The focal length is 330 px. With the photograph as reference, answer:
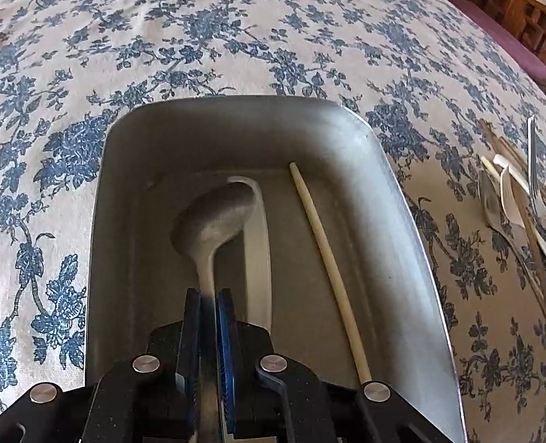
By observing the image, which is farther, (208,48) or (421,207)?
(208,48)

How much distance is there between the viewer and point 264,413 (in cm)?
6.8

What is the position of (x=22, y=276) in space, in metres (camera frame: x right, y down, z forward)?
(-0.129, 0.031, 0.137)

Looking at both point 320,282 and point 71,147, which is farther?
point 71,147

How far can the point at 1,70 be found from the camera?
0.223 metres

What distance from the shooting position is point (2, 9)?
30.5 centimetres

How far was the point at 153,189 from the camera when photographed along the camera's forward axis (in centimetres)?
17.1

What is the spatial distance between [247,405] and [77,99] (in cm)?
24.4

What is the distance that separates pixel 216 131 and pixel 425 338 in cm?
13.5

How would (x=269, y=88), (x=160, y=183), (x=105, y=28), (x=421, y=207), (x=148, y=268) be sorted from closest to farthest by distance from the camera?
(x=148, y=268)
(x=160, y=183)
(x=421, y=207)
(x=269, y=88)
(x=105, y=28)

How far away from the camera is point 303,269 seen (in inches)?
6.58

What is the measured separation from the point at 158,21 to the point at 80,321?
0.303 meters

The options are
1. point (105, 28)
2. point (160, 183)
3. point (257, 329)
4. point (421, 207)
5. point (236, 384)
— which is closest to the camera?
point (236, 384)

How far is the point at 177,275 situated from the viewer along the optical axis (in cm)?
15.4

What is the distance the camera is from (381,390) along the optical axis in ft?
0.237

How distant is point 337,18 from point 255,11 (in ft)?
0.331

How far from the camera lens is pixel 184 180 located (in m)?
0.179

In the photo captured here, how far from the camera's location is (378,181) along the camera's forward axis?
14.8 cm

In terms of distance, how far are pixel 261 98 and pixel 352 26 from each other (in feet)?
0.902

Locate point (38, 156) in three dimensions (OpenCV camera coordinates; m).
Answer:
(-0.153, -0.043, 0.177)

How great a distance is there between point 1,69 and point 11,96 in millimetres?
67

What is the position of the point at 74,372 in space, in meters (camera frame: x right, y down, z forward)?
(-0.087, 0.071, 0.120)
